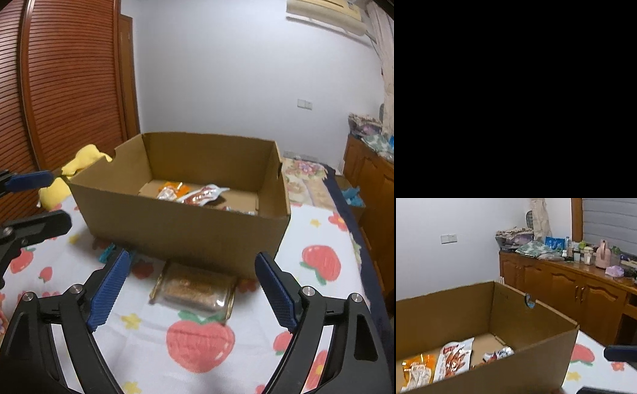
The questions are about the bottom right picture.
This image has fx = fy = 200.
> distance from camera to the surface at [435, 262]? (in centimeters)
198.4 centimeters
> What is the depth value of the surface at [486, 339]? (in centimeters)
44.7 centimeters
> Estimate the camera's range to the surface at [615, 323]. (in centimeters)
130.6 centimeters
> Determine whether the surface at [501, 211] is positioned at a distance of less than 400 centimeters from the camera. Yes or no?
yes
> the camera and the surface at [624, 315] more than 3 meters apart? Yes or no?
no
